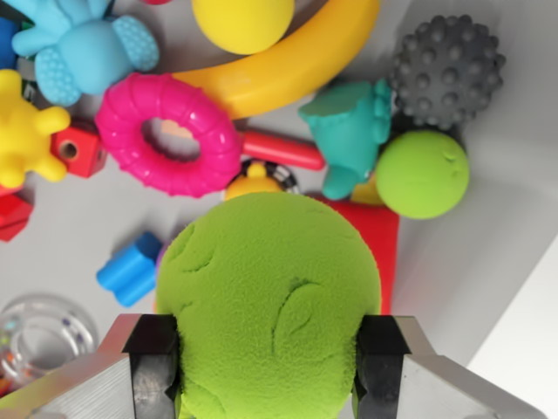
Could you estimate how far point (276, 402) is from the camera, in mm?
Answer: 100 millimeters.
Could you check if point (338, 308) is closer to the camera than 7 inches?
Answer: yes
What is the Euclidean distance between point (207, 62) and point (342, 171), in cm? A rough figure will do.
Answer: Around 12 centimeters.
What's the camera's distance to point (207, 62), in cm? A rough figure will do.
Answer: Depth: 31 centimeters.
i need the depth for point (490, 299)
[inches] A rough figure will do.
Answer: 12 inches or so.
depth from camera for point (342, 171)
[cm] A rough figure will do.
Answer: Close to 30 centimeters.
